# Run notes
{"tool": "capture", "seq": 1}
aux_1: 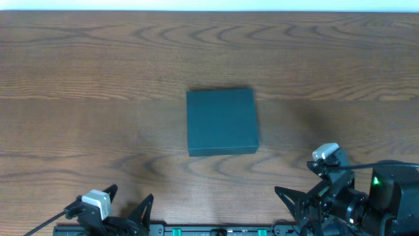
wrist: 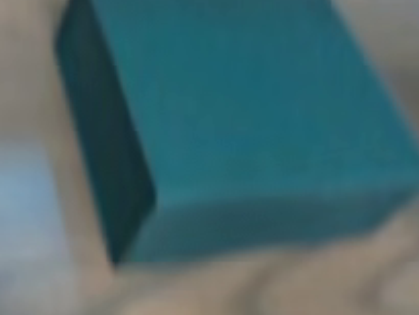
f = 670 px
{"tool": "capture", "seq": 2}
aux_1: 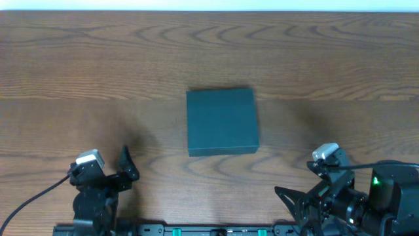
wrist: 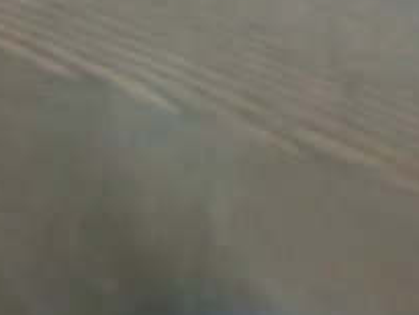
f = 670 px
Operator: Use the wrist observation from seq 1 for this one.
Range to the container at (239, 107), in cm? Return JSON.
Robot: {"value_cm": 40.0}
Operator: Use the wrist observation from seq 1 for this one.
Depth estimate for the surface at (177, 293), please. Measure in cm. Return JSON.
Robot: {"value_cm": 40.6}
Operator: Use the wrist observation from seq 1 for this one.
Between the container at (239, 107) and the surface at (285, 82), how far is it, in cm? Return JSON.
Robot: {"value_cm": 4.6}
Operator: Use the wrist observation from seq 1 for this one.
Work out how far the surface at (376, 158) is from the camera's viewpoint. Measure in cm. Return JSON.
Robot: {"value_cm": 42.3}
